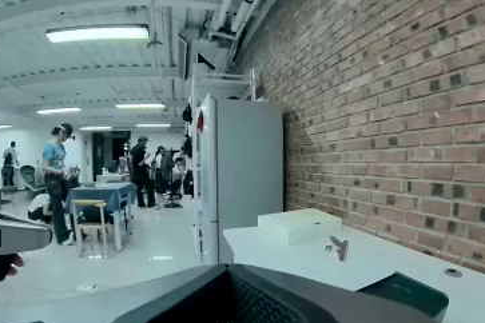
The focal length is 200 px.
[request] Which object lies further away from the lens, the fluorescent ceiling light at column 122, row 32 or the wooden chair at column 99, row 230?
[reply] wooden chair
